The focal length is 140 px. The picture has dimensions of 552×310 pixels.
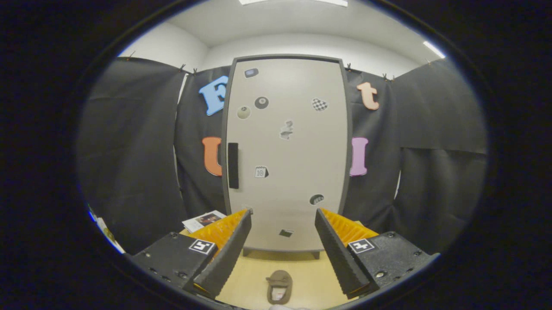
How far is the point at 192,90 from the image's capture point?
3.036ft

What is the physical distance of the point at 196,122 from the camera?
0.93 m

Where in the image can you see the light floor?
(308, 275)

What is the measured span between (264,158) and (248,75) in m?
0.33

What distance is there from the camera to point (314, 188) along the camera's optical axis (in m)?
0.41

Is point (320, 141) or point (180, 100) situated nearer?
point (320, 141)

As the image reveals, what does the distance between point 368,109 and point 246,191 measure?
106.3 cm

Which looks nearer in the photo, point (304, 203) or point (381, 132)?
point (304, 203)

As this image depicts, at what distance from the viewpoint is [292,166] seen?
0.40m

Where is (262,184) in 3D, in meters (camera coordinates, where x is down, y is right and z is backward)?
(0.081, -0.053, -0.411)

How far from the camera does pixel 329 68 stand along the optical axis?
35.9 centimetres

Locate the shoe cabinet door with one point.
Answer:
[286,150]

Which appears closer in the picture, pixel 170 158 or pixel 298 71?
pixel 298 71

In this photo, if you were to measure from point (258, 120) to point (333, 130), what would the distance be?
0.726 ft

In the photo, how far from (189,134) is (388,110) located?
1.63m

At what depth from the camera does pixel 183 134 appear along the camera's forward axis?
2.973 ft

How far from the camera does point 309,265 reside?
17.72 inches

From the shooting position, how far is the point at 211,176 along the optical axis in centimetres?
89.6

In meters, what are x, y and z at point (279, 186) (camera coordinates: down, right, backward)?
(0.087, -0.003, -0.409)
